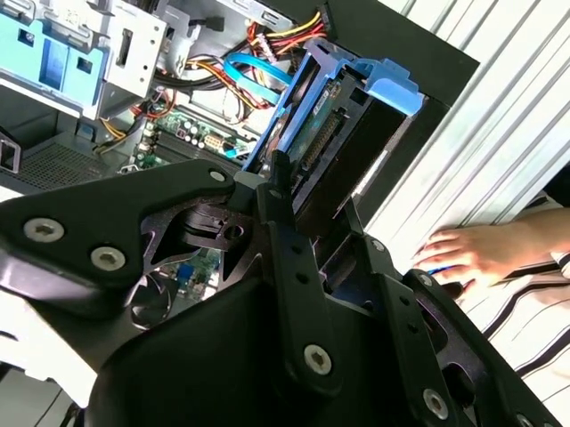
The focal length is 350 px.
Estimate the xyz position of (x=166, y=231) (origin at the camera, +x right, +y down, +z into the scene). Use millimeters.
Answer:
(-35, 6, 104)

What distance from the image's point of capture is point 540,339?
509 mm

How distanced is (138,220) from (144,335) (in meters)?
0.027

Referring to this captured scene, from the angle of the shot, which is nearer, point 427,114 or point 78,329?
point 78,329

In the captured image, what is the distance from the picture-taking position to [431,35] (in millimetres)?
243

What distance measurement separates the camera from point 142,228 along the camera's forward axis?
84 mm

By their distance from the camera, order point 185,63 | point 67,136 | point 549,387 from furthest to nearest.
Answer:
point 549,387
point 67,136
point 185,63

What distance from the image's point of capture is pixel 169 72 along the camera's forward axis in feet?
1.209

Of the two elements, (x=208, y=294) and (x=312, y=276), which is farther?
(x=208, y=294)

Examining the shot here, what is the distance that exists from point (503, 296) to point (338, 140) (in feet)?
1.864

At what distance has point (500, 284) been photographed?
0.577 meters

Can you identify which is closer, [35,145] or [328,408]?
[328,408]

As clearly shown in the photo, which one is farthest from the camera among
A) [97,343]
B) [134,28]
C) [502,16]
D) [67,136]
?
[67,136]

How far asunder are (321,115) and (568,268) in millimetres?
536

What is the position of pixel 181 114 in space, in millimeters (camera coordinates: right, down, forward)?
(-127, -121, 436)

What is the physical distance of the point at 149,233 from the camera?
0.089 metres

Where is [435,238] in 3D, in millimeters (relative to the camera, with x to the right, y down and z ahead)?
(222, 40, 515)

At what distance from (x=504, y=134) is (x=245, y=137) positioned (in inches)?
13.13

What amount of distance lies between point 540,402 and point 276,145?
0.466ft

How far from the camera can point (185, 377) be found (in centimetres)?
5.8

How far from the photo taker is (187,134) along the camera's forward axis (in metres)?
0.440

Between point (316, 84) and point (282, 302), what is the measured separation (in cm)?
11.9

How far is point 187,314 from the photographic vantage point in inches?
2.75
